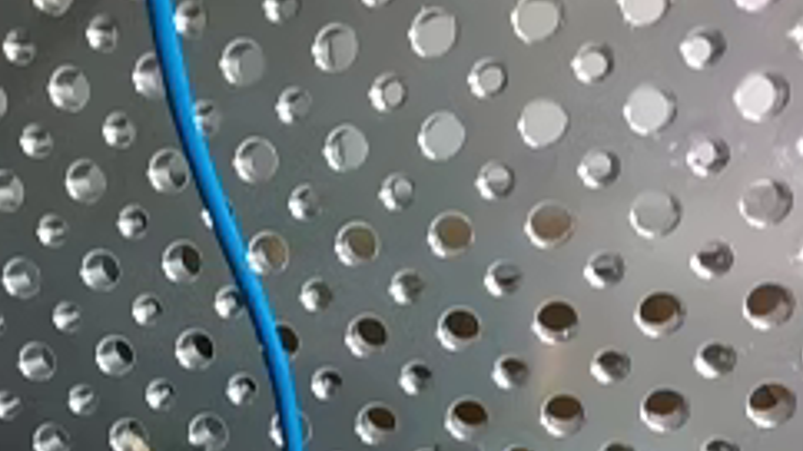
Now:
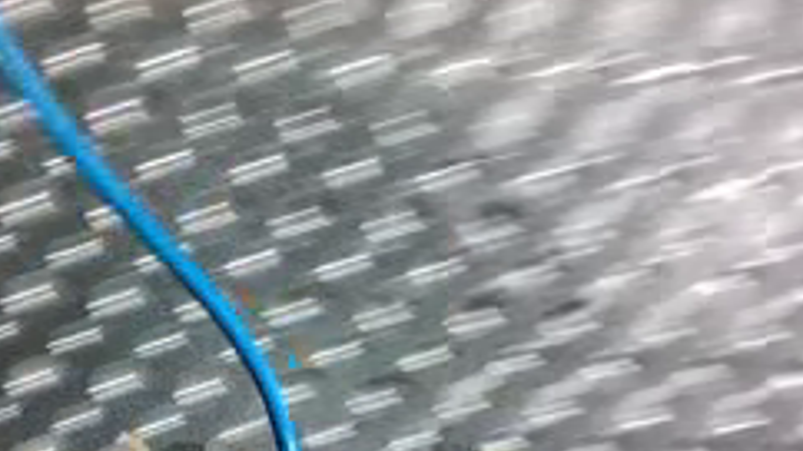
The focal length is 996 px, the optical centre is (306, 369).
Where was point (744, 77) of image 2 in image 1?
out of view
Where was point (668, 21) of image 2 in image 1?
out of view
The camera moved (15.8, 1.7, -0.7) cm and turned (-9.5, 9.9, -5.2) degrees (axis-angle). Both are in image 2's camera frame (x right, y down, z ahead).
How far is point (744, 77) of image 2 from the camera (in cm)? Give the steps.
Match in image 1: out of view, so can't triangulate
Estimated depth: about 19.7 cm
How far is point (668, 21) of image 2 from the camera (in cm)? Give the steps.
Match in image 1: out of view, so can't triangulate
Estimated depth: about 19.5 cm
